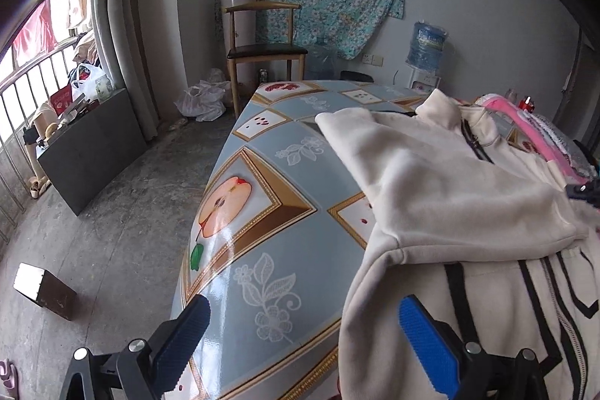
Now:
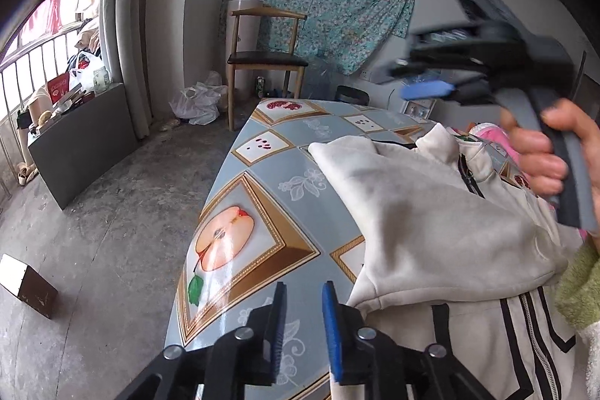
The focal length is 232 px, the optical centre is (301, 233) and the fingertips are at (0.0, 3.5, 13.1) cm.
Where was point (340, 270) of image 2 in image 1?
[338, 225]
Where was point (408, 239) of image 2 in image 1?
[419, 199]
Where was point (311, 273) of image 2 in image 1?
[307, 228]
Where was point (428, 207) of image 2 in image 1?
[435, 170]
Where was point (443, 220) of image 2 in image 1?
[452, 182]
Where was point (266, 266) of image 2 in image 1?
[262, 225]
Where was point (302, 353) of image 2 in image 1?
[298, 307]
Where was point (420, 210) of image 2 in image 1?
[426, 173]
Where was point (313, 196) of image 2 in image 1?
[309, 160]
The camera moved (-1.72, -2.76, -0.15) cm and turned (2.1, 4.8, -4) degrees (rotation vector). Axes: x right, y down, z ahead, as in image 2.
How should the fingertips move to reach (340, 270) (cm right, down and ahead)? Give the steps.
In image 1: (338, 225)
Lens distortion: small
Corrected for the turn = (338, 225) rotated by (-2.1, -4.8, 4) degrees = (318, 235)
Shift in y = 235 − 270 = -35 px
Pixels from centre = 235 − 233 = 2 px
Depth = (focal length × move down − pixels from centre × move ahead) ÷ shift = (232 × (-2.76) − 2 × (-0.15)) ÷ (-35) = (-640.32 − (-0.3)) ÷ (-35) = -640.02 ÷ (-35) = 18.3 cm
Right of the camera = (x − centre x) × depth ÷ focal length = (340 − 301) × 18.3 ÷ 232 = 3.1 cm
Down from the camera = (y − centre y) × depth ÷ focal length = (270 − 233) × 18.3 ÷ 232 = 2.9 cm
Offset = (right, down, depth) − fingertips = (3.1, 2.9, 18.3) − (0.0, 3.5, 13.1) = (3.1, -0.6, 5.2) cm
If I closed now, would that point be between the fingertips? no
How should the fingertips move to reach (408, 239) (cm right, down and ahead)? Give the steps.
In image 1: (419, 199)
Lens distortion: too large to triangulate
Depth ≈ 18.9 cm
Right of the camera ≈ 9.4 cm
Down from the camera ≈ 0.5 cm
Offset = (right, down, depth) − fingertips = (9.4, 0.5, 18.9) − (0.0, 3.5, 13.1) = (9.4, -3.0, 5.8) cm
If I closed now, would that point be between the fingertips? no
